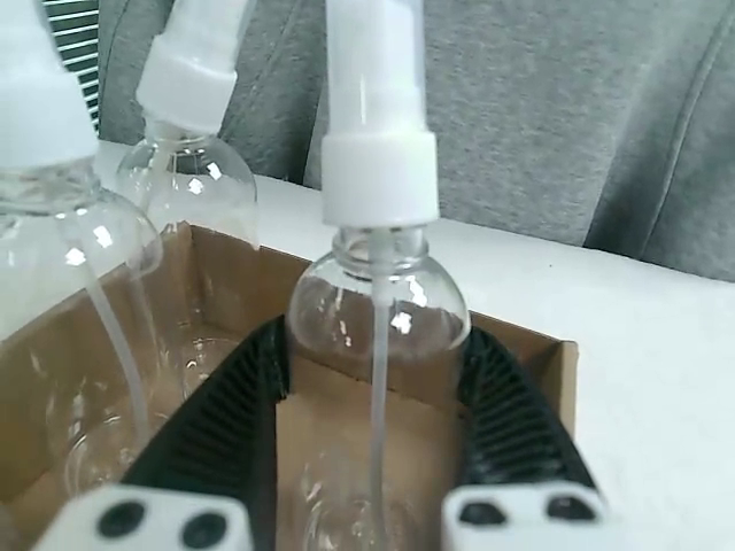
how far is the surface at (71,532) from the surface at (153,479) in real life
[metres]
0.013 m
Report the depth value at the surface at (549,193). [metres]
0.386 m
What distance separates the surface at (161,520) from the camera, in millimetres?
69 mm
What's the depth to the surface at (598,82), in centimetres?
33.4 cm
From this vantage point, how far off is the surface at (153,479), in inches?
3.1 in
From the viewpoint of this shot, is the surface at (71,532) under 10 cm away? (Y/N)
Y
